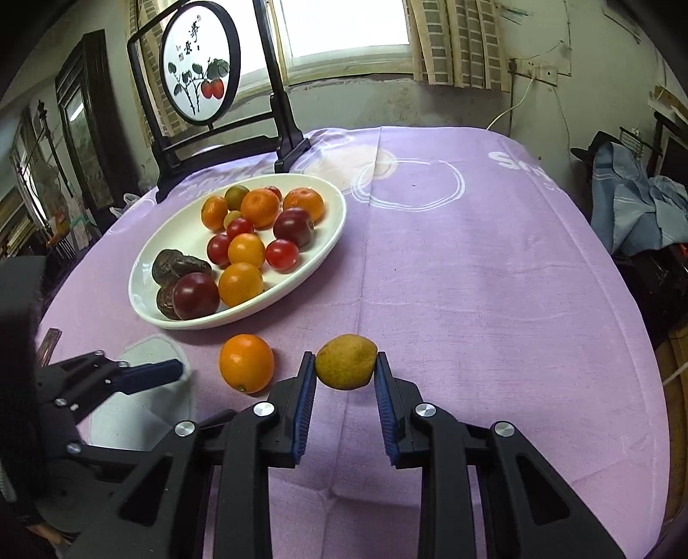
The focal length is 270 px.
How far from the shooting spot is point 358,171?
1.144 ft

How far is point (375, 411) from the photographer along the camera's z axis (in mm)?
145

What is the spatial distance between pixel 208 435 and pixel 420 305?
0.526 feet

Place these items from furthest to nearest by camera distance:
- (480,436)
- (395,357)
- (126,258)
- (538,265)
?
1. (126,258)
2. (538,265)
3. (395,357)
4. (480,436)

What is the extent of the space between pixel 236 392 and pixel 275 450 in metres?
0.121

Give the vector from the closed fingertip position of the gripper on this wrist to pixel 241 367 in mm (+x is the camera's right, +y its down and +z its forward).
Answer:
(-64, 9, 18)

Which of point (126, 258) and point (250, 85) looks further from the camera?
point (250, 85)

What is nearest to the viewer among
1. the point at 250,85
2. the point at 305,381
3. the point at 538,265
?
the point at 305,381

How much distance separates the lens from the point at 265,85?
0.819 metres

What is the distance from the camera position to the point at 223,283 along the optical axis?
7.42 inches

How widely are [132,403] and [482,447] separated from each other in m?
0.256

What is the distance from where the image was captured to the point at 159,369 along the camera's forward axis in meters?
0.149

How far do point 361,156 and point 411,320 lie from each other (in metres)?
0.311

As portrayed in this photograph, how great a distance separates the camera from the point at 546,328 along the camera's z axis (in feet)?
0.502

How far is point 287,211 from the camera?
23.7 cm

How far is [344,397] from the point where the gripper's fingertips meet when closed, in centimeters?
3.8

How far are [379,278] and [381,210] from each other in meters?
0.099

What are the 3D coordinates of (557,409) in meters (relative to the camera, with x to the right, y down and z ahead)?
(0.133, 0.073, 0.115)

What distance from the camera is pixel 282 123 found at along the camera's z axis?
1.296 ft

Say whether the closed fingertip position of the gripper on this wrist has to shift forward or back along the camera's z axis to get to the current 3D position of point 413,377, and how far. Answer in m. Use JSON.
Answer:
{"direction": "forward", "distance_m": 0.025}

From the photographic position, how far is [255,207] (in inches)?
10.62

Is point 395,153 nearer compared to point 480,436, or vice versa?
point 480,436

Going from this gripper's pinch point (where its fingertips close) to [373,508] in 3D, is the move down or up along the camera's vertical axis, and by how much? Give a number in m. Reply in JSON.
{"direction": "down", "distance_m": 0.077}

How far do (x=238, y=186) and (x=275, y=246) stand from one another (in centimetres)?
15.2

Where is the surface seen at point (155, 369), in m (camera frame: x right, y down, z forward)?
(-0.133, 0.053, 0.146)

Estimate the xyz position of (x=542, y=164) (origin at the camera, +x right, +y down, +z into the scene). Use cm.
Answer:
(83.1, -54.1, 79.1)

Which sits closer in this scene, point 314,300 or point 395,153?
point 314,300
